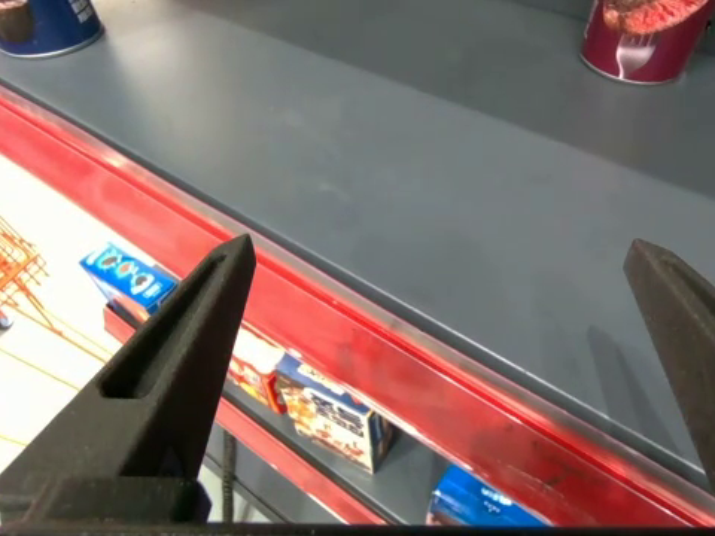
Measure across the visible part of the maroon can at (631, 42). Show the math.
True size ~ 7.0 cm
Edge pixels: (583, 42), (697, 42)
Apparent size = 697 - 583 = 114 px
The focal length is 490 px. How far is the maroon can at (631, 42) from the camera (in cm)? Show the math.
Distance from the camera = focal length * true size / apparent size = 490 * 7.0 / 114 = 30.1 cm
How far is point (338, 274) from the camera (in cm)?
22.9
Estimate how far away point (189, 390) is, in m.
0.085
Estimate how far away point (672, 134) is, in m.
0.306
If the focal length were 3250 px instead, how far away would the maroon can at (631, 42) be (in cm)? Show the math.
Distance from the camera = focal length * true size / apparent size = 3250 * 7.0 / 114 = 199.6 cm
